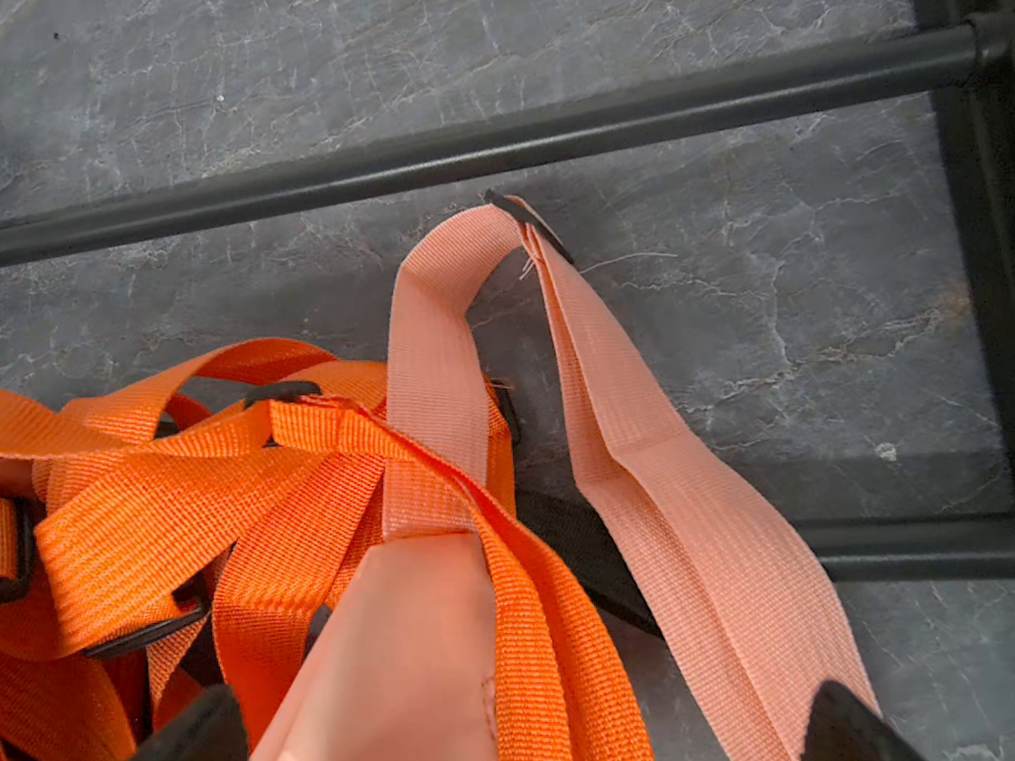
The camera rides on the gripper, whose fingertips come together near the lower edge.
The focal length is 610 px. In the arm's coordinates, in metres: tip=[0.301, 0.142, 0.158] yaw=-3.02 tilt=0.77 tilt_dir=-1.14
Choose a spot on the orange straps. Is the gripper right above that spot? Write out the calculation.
Orange straps: pixel (288, 457)
Spot straight below the gripper: (626, 629)
Offset right in the picture: about -0.091 m
Offset up in the picture: about 0.051 m
Picture right, in the arm's axes = (cos(yaw), sin(yaw)) = (cos(-3.02), sin(-3.02)) = (-0.993, -0.121)
Picture up, in the arm's axes = (-sin(yaw), cos(yaw)) = (0.121, -0.993)
Move = offset right * picture right + offset up * picture up = -0.091 * (-0.993, -0.121) + 0.051 * (0.121, -0.993) = (0.097, -0.040) m
New position = tip + move = (0.301, 0.142) + (0.097, -0.040) = (0.398, 0.102) m
Length of the move = sqrt(0.097^2 + (-0.040)^2) = 0.105 m
Lined up (within 0.02 m)? 0.105 >= 0.02, so no
